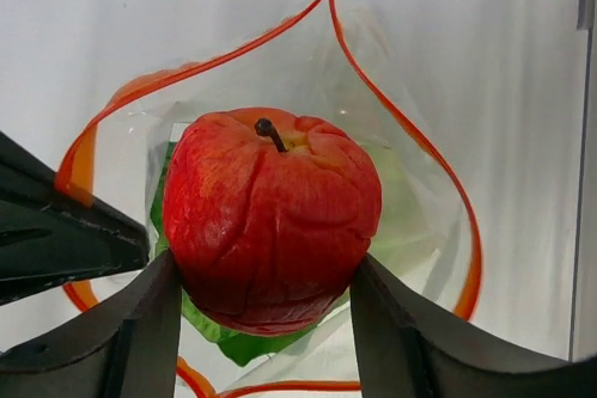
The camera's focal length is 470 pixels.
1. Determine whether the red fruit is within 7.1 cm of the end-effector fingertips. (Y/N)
Y.
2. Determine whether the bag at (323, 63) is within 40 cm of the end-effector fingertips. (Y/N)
Y.
